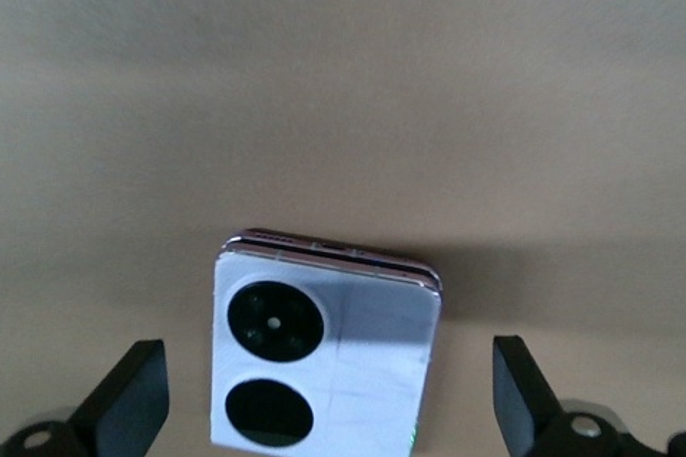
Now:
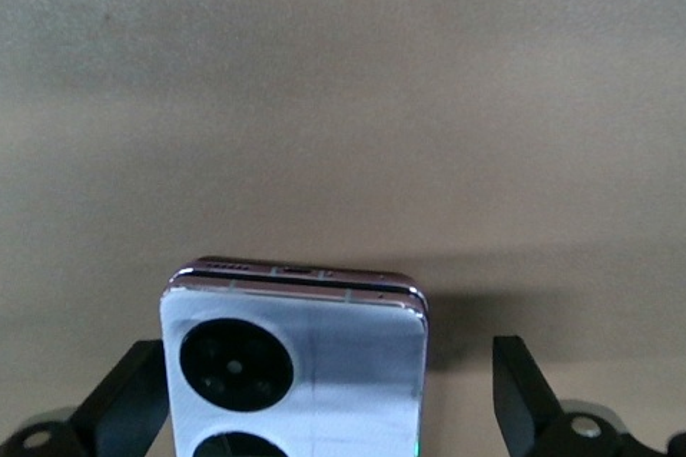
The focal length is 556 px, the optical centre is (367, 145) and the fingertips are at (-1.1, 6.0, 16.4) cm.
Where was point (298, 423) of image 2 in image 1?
[321, 376]
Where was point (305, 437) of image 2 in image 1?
[325, 389]
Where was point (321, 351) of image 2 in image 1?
[349, 316]
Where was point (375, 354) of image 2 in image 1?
[394, 323]
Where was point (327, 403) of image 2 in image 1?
[348, 361]
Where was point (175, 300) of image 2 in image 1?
[229, 262]
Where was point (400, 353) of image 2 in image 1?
[415, 323]
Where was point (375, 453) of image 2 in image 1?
[384, 408]
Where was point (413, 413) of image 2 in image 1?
[419, 376]
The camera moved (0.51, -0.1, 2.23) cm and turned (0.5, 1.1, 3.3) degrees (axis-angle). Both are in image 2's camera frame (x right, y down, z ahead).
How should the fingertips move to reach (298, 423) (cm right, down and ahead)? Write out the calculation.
In image 1: (321, 376)
Lens distortion: small
With the camera's turn undone = (321, 376) rotated by (-0.5, -1.1, -3.3) degrees = (324, 385)
Shift in y = 385 - 423 = -38 px
Pixels from centre = 385 - 145 = 240 px
Depth = (focal length · move down - pixels from centre · move ahead) / shift = (556 · (-0.1) - 240 · 2.23) / (-38) = (-55.6 - 535.2) / (-38) = -590.8 / (-38) = 15.5 cm
Right of the camera = (x - centre x) · depth / focal length = (298 - 367) · 15.5 / 556 = -1.9 cm
Down from the camera = (y - centre y) · depth / focal length = (423 - 145) · 15.5 / 556 = 7.8 cm
From the fingertips = (right, down, depth) - fingertips = (-1.9, 7.8, 15.5) - (-1.1, 6.0, 16.4) = (-0.8, 1.8, -0.9) cm
Between the fingers? maybe
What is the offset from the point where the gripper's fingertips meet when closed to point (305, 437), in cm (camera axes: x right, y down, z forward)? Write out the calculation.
In image 1: (325, 389)
Lens distortion: small
With the camera's turn undone = (325, 389) rotated by (-0.5, -1.1, -3.3) degrees = (328, 397)
Shift in y = 397 - 437 = -40 px
Pixels from centre = 397 - 145 = 252 px
Depth = (focal length · move down - pixels from centre · move ahead) / shift = (556 · (-0.1) - 252 · 2.23) / (-40) = (-55.6 - 561.96) / (-40) = -617.56 / (-40) = 15.4 cm
Right of the camera = (x - centre x) · depth / focal length = (305 - 367) · 15.4 / 556 = -1.7 cm
Down from the camera = (y - centre y) · depth / focal length = (437 - 145) · 15.4 / 556 = 8.1 cm
From the fingertips = (right, down, depth) - fingertips = (-1.7, 8.1, 15.4) - (-1.1, 6.0, 16.4) = (-0.6, 2.1, -1.0) cm
Between the fingers? no
